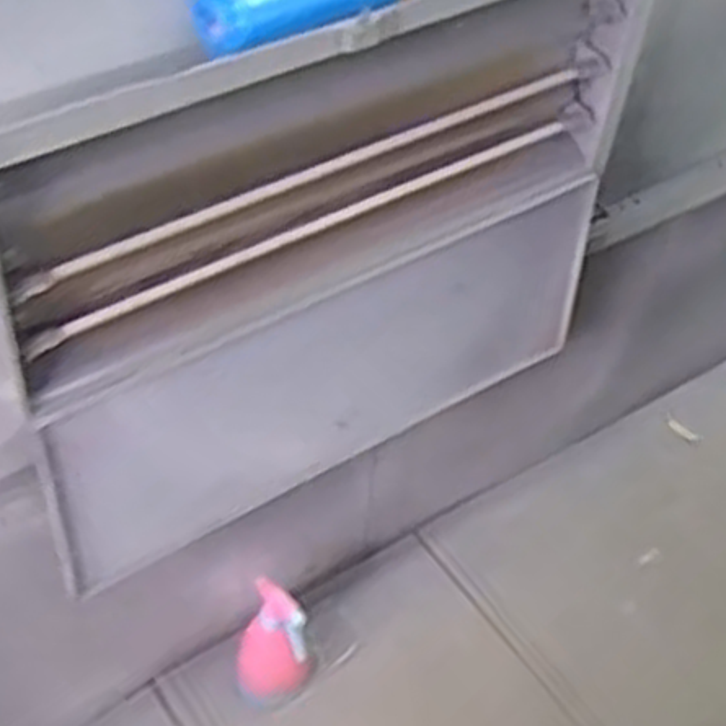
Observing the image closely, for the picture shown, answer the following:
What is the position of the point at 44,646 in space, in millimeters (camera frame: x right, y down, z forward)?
(-346, 310, 1371)

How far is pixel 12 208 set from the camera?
91.3 cm

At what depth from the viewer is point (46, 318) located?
997 millimetres

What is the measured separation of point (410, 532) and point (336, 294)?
1.878ft

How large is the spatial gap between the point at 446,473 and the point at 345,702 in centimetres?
32.2

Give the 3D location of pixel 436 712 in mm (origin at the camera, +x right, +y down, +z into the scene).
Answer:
(88, 417, 1474)

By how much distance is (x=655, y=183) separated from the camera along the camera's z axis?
146.3 centimetres

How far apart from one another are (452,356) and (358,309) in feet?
0.586

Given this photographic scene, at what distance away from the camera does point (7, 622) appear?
130.5 cm

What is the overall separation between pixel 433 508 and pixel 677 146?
0.579 metres

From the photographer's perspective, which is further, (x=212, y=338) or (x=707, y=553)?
(x=707, y=553)

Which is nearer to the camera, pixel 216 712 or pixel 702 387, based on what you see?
pixel 216 712

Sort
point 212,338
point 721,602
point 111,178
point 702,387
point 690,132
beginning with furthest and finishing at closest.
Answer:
point 702,387, point 721,602, point 690,132, point 212,338, point 111,178

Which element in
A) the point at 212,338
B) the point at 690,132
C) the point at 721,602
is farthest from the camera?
the point at 721,602

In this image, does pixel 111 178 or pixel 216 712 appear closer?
pixel 111 178

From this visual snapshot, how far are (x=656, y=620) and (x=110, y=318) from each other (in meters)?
0.905

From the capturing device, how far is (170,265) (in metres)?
1.035

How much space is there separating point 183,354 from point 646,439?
2.957ft

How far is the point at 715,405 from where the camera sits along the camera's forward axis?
73.45 inches

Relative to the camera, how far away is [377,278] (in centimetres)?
120.5

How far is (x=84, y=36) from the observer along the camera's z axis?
3.078 feet

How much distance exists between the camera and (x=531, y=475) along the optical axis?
1748 mm

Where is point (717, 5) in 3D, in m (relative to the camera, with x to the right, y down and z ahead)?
(0.381, -0.385, 1.299)
